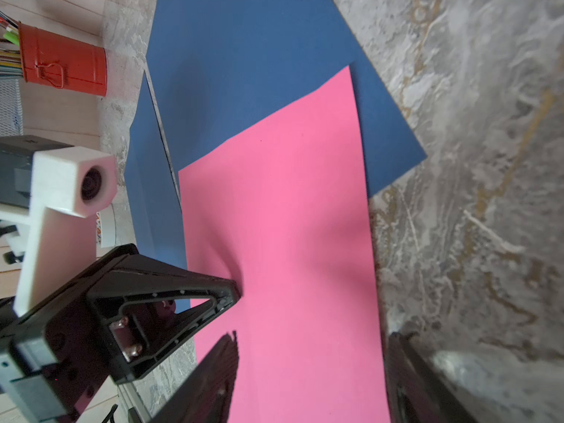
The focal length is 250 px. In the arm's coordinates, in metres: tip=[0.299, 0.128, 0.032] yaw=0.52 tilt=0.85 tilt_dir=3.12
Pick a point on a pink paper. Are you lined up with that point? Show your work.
Pink paper: pixel (276, 213)
Spot straight below the gripper: (352, 325)
Offset right in the image ≈ -0.050 m
Offset up in the image ≈ 0.045 m
Image right, in the arm's axes = (cos(yaw), sin(yaw)) = (cos(0.52), sin(0.52)) = (0.868, 0.497)
Image up, in the arm's axes = (-sin(yaw), cos(yaw)) = (-0.497, 0.868)
Move = offset right × image right + offset up × image up = -0.050 × (0.868, 0.497) + 0.045 × (-0.497, 0.868) = (-0.066, 0.014) m
Target = tip + move = (0.299, 0.128) + (-0.066, 0.014) = (0.233, 0.142) m
Distance to move = √((-0.066)² + 0.014²) = 0.067 m
Lined up (within 0.02 m)? 0.067 ≥ 0.02, so no
